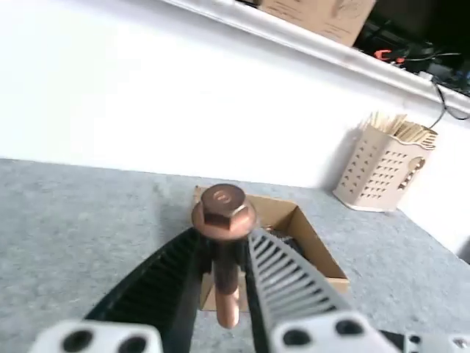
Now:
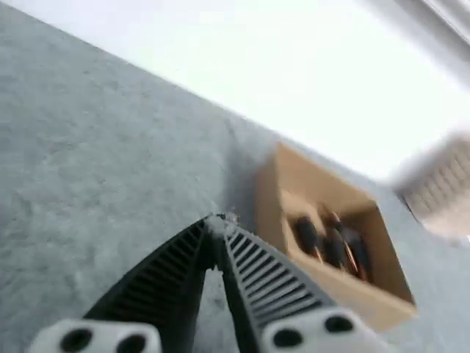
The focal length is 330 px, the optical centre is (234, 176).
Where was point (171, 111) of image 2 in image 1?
[94, 191]
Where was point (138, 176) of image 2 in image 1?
[73, 258]
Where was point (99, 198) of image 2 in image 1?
[40, 289]
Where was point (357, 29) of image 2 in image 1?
[229, 75]
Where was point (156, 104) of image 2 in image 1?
[78, 190]
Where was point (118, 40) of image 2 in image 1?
[28, 147]
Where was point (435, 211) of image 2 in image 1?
[357, 194]
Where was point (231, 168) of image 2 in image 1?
[163, 220]
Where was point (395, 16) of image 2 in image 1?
[254, 56]
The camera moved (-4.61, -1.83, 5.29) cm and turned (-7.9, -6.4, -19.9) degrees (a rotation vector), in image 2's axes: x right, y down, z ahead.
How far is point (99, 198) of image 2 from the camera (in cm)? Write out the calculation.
In image 1: (40, 289)
Lens distortion: small
Without the rotation = (40, 289) rotated by (7.9, 6.4, 19.9) degrees = (73, 176)
Shift in x = 73 - 99 = -26 px
Pixels from centre = 73 - 234 = -161 px
Depth = (focal length * move right - pixels from centre * move ahead) / shift = (330 * (-4.61) - (-161) * 5.29) / (-26) = (-1521.3 - (-851.69)) / (-26) = -669.61 / (-26) = 25.8 cm
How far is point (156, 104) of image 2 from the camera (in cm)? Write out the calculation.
In image 1: (78, 190)
Lens distortion: small
Without the rotation = (78, 190) rotated by (7.9, 6.4, 19.9) degrees = (131, 99)
Shift in x = 131 - 156 = -25 px
Pixels from centre = 131 - 234 = -103 px
Depth = (focal length * move right - pixels from centre * move ahead) / shift = (330 * (-4.61) - (-103) * 5.29) / (-25) = (-1521.3 - (-544.87)) / (-25) = -976.43 / (-25) = 39.1 cm
